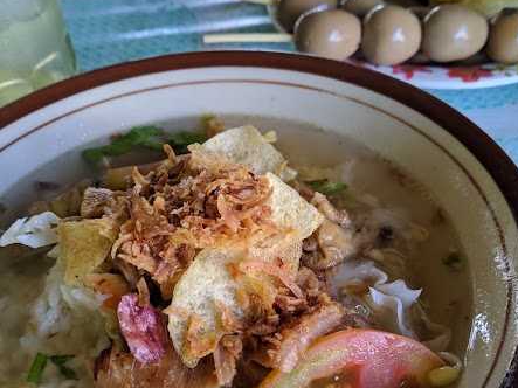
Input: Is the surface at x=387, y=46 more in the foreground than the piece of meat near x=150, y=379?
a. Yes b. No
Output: b
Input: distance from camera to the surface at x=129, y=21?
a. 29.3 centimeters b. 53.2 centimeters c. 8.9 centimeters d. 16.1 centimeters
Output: b
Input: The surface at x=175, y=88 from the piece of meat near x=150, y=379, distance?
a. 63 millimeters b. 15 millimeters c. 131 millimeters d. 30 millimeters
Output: c
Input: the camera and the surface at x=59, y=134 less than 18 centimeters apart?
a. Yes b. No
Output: b
